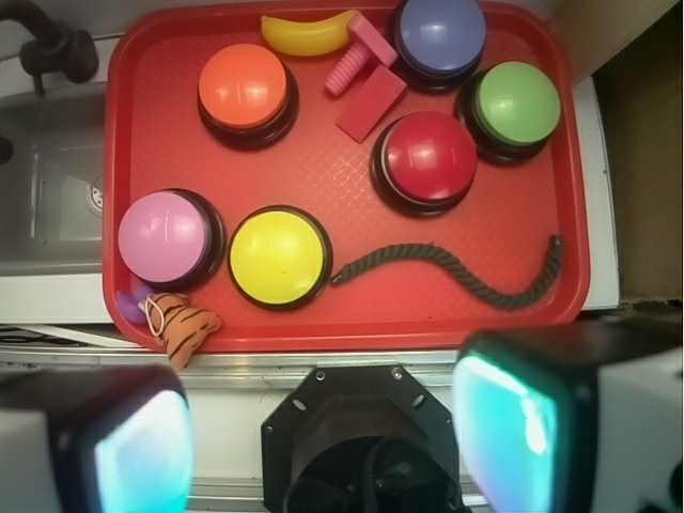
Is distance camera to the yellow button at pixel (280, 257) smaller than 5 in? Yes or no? no
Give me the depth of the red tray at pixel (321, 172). about 11.9 in
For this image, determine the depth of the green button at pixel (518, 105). about 10.8 in
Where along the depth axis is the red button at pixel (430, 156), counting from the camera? about 10.7 in
